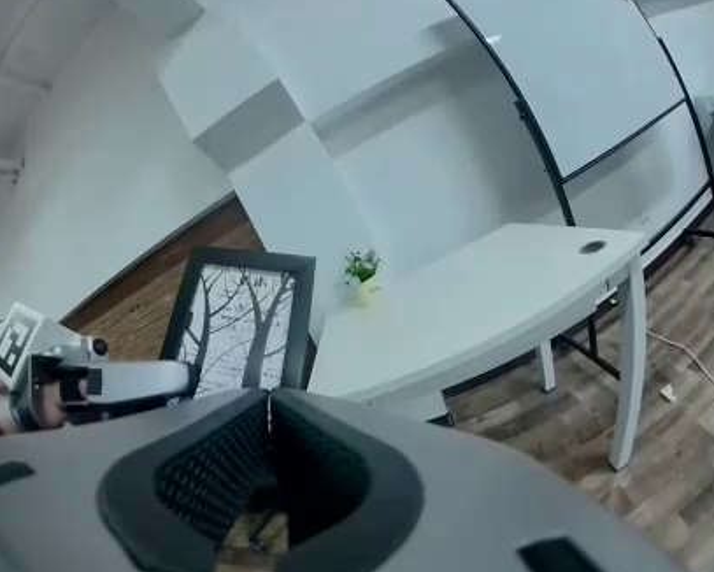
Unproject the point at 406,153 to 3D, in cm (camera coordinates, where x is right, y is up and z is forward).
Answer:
(23.7, 57.1, 112.0)

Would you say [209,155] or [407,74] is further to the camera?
[407,74]

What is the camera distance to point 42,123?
81.8 cm

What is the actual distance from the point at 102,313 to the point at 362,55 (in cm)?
220.7

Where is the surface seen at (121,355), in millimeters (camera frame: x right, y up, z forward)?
(-1637, -555, 1403)

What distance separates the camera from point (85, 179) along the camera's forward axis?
96.0 cm

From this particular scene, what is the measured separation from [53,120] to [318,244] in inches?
82.48

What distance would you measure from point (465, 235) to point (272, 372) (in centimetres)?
120.5

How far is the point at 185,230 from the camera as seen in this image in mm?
1191

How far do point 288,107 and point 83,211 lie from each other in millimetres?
1417

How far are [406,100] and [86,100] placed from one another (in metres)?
1.874

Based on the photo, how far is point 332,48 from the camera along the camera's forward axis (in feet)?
2.835

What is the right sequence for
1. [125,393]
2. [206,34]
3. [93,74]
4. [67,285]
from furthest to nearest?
[67,285]
[93,74]
[206,34]
[125,393]

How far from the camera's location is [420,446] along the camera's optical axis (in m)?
0.073

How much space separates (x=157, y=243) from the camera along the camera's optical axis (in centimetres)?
108.2

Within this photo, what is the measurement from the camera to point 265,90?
0.753 m

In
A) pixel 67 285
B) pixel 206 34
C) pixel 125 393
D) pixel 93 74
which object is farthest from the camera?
pixel 67 285

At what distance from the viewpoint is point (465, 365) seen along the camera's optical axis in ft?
1.599

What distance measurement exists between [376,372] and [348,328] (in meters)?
0.289

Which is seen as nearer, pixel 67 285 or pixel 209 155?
pixel 209 155

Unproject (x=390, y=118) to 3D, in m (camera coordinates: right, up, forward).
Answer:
(0.182, 0.729, 1.080)

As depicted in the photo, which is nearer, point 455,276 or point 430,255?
point 455,276

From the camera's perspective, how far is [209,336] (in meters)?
0.171
